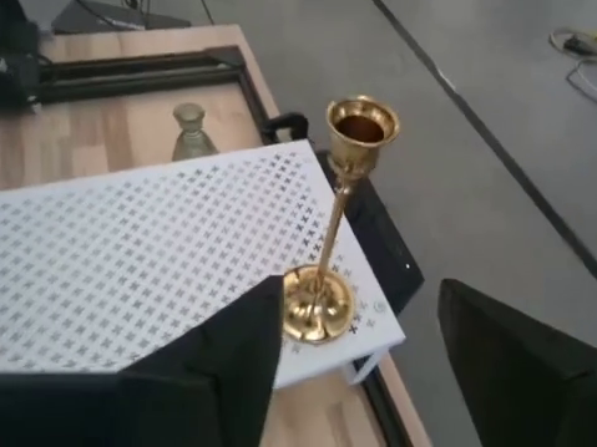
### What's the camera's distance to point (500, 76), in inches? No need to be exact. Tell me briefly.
Seen from the camera, point (500, 76) lies at a depth of 84in.

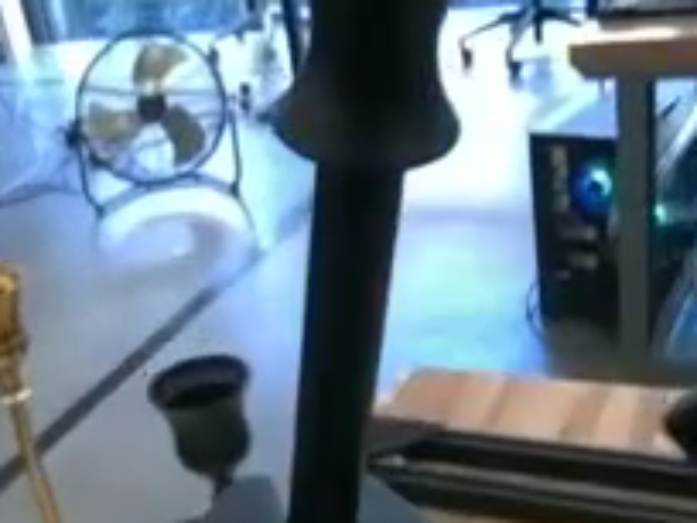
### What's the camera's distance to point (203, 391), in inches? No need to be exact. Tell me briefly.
Seen from the camera, point (203, 391) lies at a depth of 13in.

